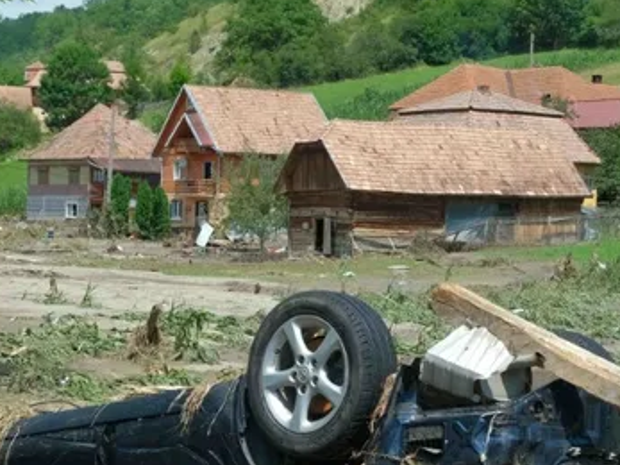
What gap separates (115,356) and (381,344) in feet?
46.5

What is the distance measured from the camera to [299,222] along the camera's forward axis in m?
61.7

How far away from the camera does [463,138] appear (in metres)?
64.9

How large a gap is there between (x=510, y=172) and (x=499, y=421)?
194 ft

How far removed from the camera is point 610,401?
4.93 m

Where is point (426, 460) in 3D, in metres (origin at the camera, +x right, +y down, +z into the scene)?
(0.42, 0.83, 5.14)

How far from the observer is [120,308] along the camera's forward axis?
2843cm

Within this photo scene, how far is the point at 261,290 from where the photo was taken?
1436 inches

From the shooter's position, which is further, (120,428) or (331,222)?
(331,222)

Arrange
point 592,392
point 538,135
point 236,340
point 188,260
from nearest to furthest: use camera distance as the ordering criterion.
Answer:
point 592,392 → point 236,340 → point 188,260 → point 538,135

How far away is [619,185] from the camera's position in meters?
49.7

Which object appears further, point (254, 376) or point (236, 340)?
point (236, 340)

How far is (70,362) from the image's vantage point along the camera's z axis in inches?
714

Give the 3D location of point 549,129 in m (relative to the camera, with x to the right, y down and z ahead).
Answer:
(12.72, -5.43, 76.05)

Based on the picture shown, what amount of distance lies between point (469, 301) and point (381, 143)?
5657 cm

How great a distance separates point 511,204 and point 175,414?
57387 mm

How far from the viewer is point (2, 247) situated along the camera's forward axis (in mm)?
60867

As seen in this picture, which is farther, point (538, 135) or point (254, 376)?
point (538, 135)

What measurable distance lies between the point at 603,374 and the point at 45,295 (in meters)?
27.1

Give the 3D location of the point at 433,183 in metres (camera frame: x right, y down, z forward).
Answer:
(5.21, -2.06, 60.28)

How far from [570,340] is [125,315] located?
19.8m

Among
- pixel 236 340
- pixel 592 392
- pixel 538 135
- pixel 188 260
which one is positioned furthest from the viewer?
pixel 538 135

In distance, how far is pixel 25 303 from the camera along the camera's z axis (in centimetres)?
2883
